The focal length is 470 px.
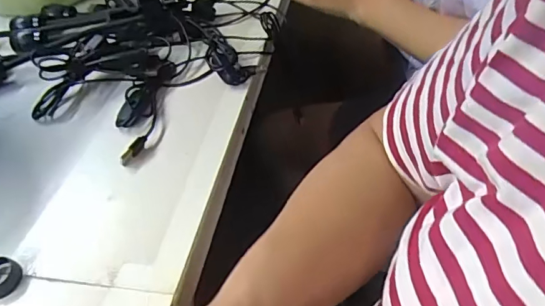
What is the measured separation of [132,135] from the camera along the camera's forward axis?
43.1 cm

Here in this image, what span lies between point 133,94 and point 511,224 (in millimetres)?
363

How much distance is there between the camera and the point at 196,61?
50.2 centimetres

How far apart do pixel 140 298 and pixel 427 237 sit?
0.191m

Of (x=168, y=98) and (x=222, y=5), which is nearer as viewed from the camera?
(x=168, y=98)

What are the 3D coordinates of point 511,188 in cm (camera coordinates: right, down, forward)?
(10.4, 1.5, 20.2)

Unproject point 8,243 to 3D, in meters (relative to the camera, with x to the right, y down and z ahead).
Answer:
(-0.203, 0.070, 0.360)

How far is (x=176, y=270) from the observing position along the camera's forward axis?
32.4 centimetres

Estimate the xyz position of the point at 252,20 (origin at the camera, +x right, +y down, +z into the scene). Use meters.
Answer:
(-0.024, -0.158, 0.556)

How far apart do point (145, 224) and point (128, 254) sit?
2.8 cm

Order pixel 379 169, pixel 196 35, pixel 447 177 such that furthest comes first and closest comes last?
pixel 196 35, pixel 379 169, pixel 447 177

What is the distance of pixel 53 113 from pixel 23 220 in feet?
0.442

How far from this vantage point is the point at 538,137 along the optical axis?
0.640ft

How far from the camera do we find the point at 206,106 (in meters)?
0.466

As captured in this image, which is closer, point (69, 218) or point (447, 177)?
point (447, 177)

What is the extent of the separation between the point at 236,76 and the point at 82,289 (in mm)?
244

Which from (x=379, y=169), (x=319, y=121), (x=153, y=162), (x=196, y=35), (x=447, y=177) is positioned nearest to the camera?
(x=447, y=177)

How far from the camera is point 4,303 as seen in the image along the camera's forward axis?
32.0cm

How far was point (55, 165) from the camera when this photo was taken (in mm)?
420

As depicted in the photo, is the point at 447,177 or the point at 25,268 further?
the point at 25,268

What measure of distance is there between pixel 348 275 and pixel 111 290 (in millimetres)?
161

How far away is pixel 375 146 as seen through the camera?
342 millimetres

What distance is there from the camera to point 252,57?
509mm
